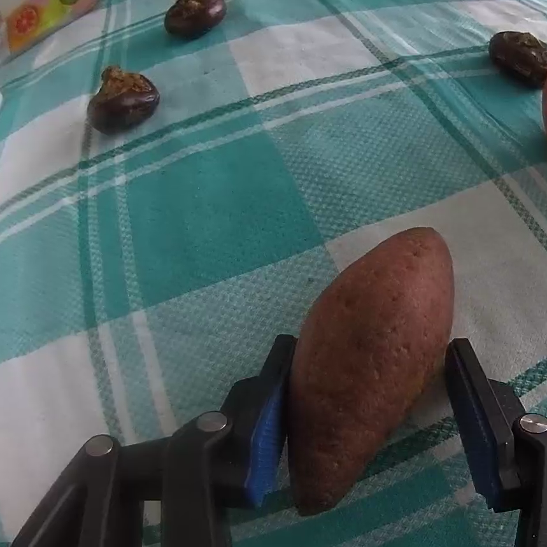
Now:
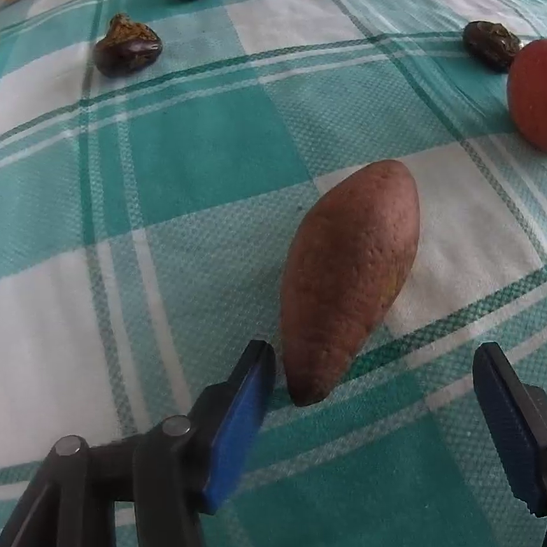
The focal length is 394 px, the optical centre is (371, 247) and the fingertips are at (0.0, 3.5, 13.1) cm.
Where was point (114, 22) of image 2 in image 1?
[106, 76]
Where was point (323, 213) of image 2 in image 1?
[341, 298]
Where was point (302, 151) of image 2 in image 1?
[312, 210]
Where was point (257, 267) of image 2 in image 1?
[264, 353]
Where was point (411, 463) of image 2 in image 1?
out of view
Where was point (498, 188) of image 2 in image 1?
[540, 234]
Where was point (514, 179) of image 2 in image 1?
out of view
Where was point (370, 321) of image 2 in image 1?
[390, 428]
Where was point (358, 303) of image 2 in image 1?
[378, 411]
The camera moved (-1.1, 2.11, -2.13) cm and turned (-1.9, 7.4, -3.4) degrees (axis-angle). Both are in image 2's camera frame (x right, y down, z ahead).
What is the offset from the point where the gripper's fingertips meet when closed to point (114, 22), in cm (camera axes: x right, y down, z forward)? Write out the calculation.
Same point in image 1: (106, 76)
Lens distortion: too large to triangulate
Depth ≈ 16.0 cm
Right of the camera ≈ -14.5 cm
Down from the camera ≈ -12.7 cm
Offset = (right, down, depth) - fingertips = (-14.5, -12.7, 16.0) - (0.0, 3.5, 13.1) = (-14.5, -16.2, 2.9) cm
If I closed now, would that point be between the fingertips? no
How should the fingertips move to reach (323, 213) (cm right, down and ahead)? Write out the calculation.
Same point in image 1: (341, 298)
Lens distortion: small
Corrected for the turn = (341, 298) rotated by (1.9, -7.4, 3.4) degrees = (287, 282)
Parallax in y = 282 - 213 = 69 px
Pixels from centre = 282 - 247 = 35 px
Depth = (focal length · move down - pixels from centre · move ahead) / parallax = (394 · 2.11 - 35 · (-2.13)) / 69 = (831.34 - (-74.55)) / 69 = 905.89 / 69 = 13.1 cm
Right of the camera = (x - centre x) · depth / focal length = (323 - 371) · 13.1 / 394 = -1.6 cm
Down from the camera = (y - centre y) · depth / focal length = (213 - 247) · 13.1 / 394 = -1.1 cm
Offset = (right, down, depth) - fingertips = (-1.6, -1.1, 13.1) - (0.0, 3.5, 13.1) = (-1.6, -4.6, 0.0) cm
If I closed now, would that point be between the fingertips? no
